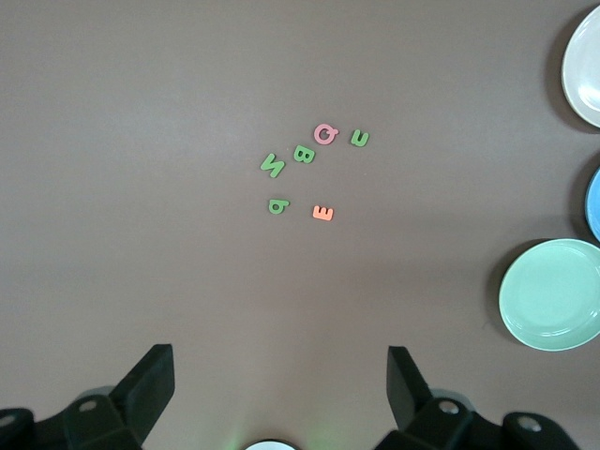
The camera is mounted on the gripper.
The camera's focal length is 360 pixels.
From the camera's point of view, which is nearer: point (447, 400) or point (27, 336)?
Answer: point (447, 400)
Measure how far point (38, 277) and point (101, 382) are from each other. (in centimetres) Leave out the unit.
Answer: 22.9
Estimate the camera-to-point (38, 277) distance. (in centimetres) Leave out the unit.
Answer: 66.2
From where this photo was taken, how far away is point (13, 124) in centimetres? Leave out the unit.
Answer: 61.5
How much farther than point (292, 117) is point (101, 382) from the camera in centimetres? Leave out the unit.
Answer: 9.5
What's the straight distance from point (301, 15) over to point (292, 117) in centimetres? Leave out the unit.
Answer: 15.8
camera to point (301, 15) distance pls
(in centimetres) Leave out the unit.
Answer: 57.2
